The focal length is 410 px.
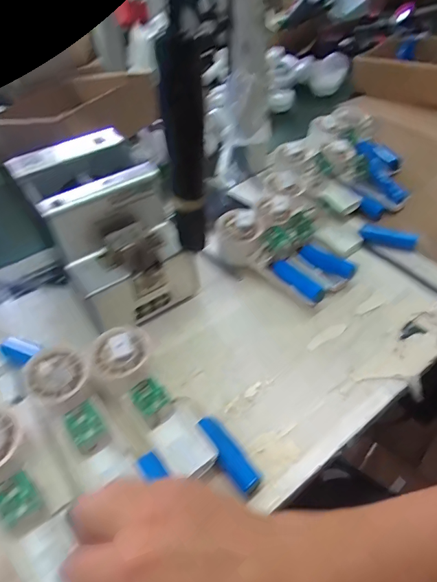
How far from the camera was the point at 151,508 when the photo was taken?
249mm

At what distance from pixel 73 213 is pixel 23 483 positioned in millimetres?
239

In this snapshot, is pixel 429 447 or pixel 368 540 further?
pixel 429 447

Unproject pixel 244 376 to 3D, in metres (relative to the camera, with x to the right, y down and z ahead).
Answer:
(0.028, 0.090, 0.434)

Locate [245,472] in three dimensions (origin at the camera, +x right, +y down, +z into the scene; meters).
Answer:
(0.023, 0.152, 0.347)

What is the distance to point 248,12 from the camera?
538 millimetres

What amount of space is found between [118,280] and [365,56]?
0.81 m

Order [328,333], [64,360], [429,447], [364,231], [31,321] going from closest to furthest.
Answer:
1. [64,360]
2. [328,333]
3. [31,321]
4. [364,231]
5. [429,447]

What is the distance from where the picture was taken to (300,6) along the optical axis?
1123 millimetres

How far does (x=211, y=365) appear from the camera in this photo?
1.455 ft

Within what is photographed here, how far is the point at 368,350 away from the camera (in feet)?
1.41

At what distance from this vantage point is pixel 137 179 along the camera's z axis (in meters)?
0.43

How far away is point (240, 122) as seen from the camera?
24.52 inches

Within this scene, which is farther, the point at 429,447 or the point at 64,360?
the point at 429,447

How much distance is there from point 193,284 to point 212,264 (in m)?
0.07

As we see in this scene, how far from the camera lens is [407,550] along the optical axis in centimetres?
24.0

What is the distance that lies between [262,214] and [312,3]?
897 millimetres

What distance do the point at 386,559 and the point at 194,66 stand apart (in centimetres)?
34.8

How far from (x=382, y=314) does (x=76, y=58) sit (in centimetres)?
87.2

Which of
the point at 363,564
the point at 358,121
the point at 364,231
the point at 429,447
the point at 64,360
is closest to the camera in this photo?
the point at 363,564

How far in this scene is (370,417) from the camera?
396 millimetres

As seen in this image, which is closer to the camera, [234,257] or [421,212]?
[234,257]

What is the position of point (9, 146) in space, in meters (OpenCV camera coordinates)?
(-0.357, -0.247, 0.715)
